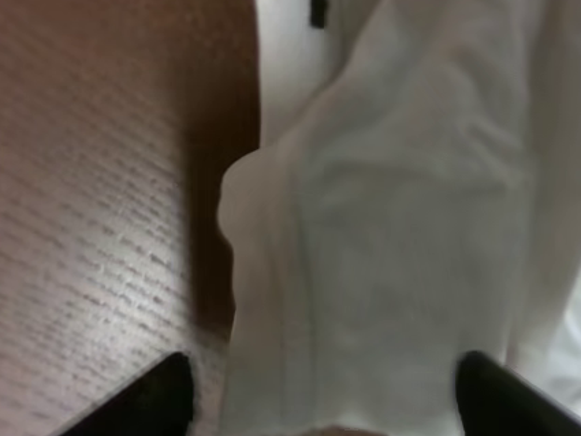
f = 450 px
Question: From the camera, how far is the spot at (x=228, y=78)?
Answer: about 11.0 centimeters

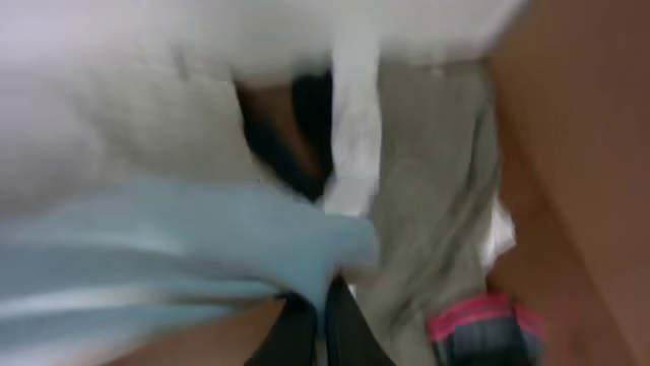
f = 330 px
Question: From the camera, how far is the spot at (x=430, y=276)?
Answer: about 44.8 centimeters

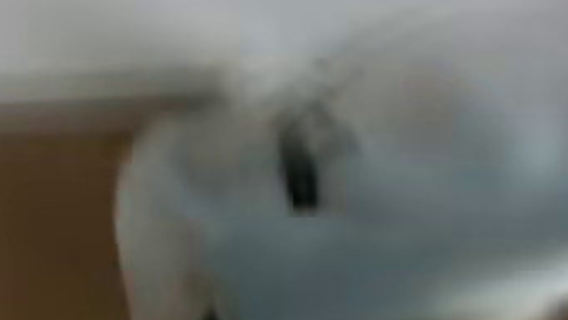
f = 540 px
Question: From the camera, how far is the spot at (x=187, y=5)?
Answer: about 52.8 centimeters

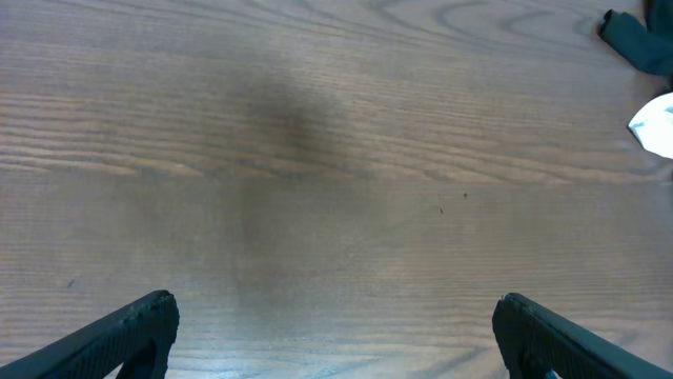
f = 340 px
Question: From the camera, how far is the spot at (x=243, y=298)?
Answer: about 31.3 centimeters

